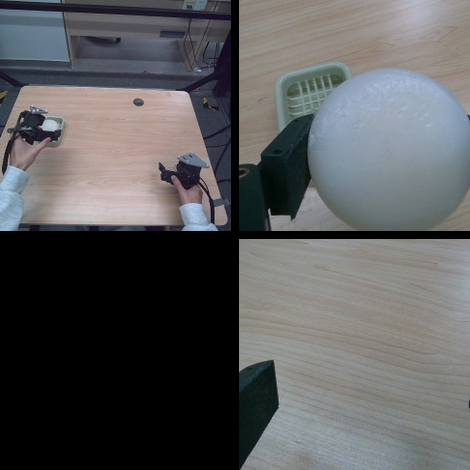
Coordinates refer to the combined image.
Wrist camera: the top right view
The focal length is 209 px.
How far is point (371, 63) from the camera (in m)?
0.274
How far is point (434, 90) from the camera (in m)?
0.077
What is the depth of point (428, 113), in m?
0.072
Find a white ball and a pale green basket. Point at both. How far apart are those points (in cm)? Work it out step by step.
White ball: at (391, 148), depth ≈ 7.0 cm
Pale green basket: at (306, 90), depth ≈ 23.6 cm
Difference across the image ≈ 8.3 cm
Depth difference = 23.6 - 7.0 = 16.6 cm
Distance = sqrt(difference across the image^2 + depth difference^2) = sqrt(8.3^2 + 16.6^2) = 18.6 cm
